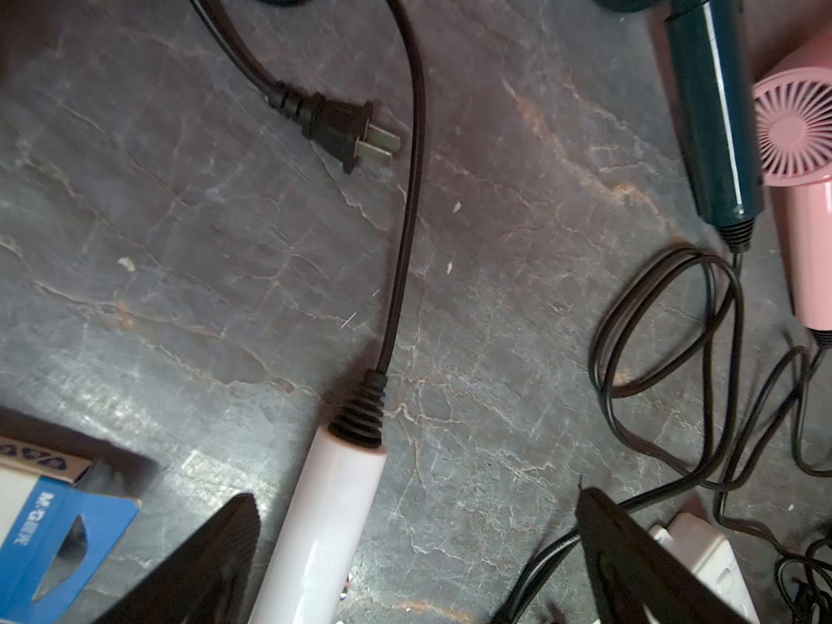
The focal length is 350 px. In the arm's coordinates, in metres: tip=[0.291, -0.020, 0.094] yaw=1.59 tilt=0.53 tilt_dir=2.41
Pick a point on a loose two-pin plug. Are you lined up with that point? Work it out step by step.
Loose two-pin plug: at (349, 130)
Spot straight below the gripper: (366, 423)
Offset right in the image ≈ -0.004 m
Offset up in the image ≈ 0.115 m
Image right, in the arm's axes = (cos(yaw), sin(yaw)) = (cos(1.59), sin(1.59)) = (-0.019, 1.000)
Image up, in the arm's axes = (-sin(yaw), cos(yaw)) = (-1.000, -0.019)
Move = offset right × image right + offset up × image up = -0.004 × (-0.019, 1.000) + 0.115 × (-1.000, -0.019) = (-0.115, -0.006) m
Goal = tip + move = (0.291, -0.020) + (-0.115, -0.006) = (0.176, -0.026) m
Length of the move = √((-0.115)² + (-0.006)²) = 0.115 m
Lined up (within 0.02 m)? 0.115 ≥ 0.02, so no
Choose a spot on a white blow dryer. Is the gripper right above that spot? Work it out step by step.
White blow dryer: at (332, 513)
Spot straight below the gripper: (366, 423)
Offset right in the image ≈ -0.017 m
Offset up in the image ≈ -0.028 m
Image right, in the arm's axes = (cos(yaw), sin(yaw)) = (cos(1.59), sin(1.59)) = (-0.019, 1.000)
Image up, in the arm's axes = (-sin(yaw), cos(yaw)) = (-1.000, -0.019)
Move = offset right × image right + offset up × image up = -0.017 × (-0.019, 1.000) + (-0.028) × (-1.000, -0.019) = (0.028, -0.016) m
Goal = tip + move = (0.291, -0.020) + (0.028, -0.016) = (0.319, -0.036) m
Length of the move = √(0.028² + (-0.016)²) = 0.032 m
Lined up (within 0.02 m)? 0.032 ≥ 0.02, so no
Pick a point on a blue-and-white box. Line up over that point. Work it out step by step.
Blue-and-white box: at (2, 529)
Spot straight below the gripper: (366, 423)
Offset right in the image ≈ -0.120 m
Offset up in the image ≈ -0.019 m
Image right, in the arm's axes = (cos(yaw), sin(yaw)) = (cos(1.59), sin(1.59)) = (-0.019, 1.000)
Image up, in the arm's axes = (-sin(yaw), cos(yaw)) = (-1.000, -0.019)
Move = offset right × image right + offset up × image up = -0.120 × (-0.019, 1.000) + (-0.019) × (-1.000, -0.019) = (0.021, -0.120) m
Goal = tip + move = (0.291, -0.020) + (0.021, -0.120) = (0.312, -0.140) m
Length of the move = √(0.021² + (-0.120)²) = 0.122 m
Already lined up (within 0.02 m)? 0.122 ≥ 0.02, so no
